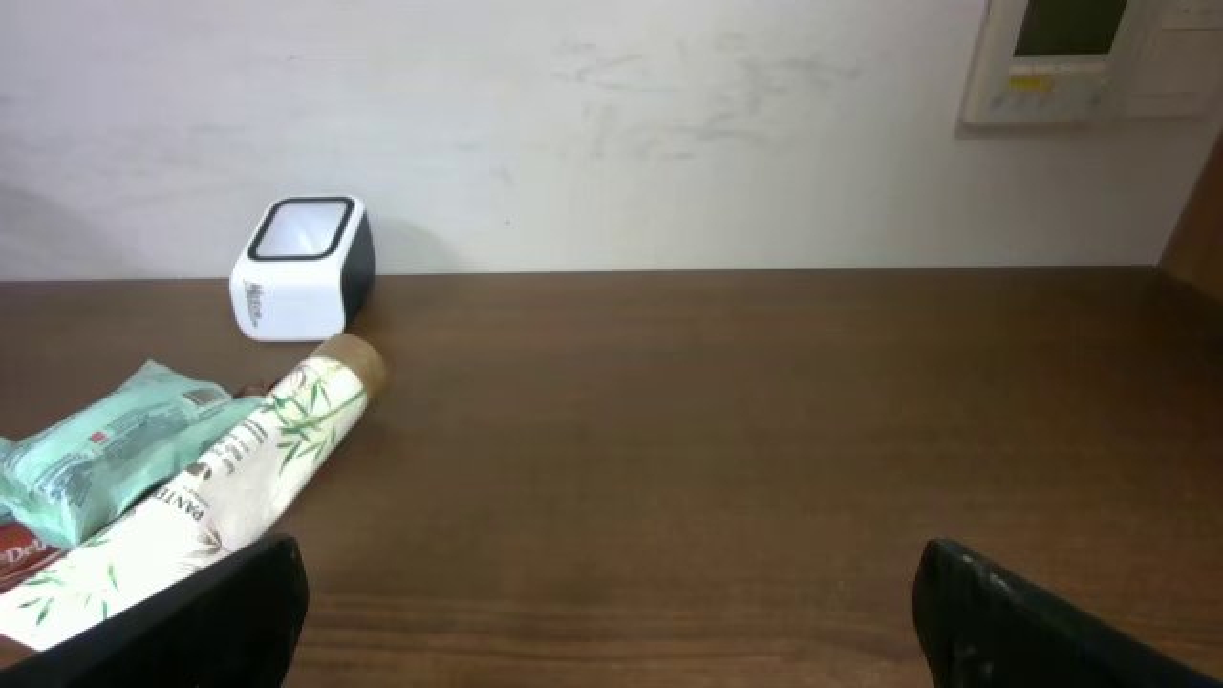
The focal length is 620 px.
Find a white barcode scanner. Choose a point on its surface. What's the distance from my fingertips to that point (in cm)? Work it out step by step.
Where the fingertips would meet: pixel (604, 569), depth ≈ 9.5 cm
White barcode scanner: pixel (302, 270), depth ≈ 49.1 cm
Forward = object depth − fingertip depth = 49.1 − 9.5 = 39.6 cm
Right of the fingertips ≈ -24.1 cm
Down from the fingertips ≈ -9.2 cm
Total distance = √(forward² + right² + down²) = √(39.6² + (-24.1)² + (-9.2)²) = 47.3 cm
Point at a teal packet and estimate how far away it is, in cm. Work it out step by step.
Pixel: (83, 469)
Edges: (93, 404), (153, 486)
Size in the image = √((153 − 93)² + (486 − 404)²) = 102 px
Actual size ≈ 5.1 cm
Depth = focal length × actual size ÷ size in the image = 620 × 5.1 ÷ 102 = 31.0 cm
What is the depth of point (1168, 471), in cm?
36.3
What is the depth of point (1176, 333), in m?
0.508
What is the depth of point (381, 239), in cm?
61.9
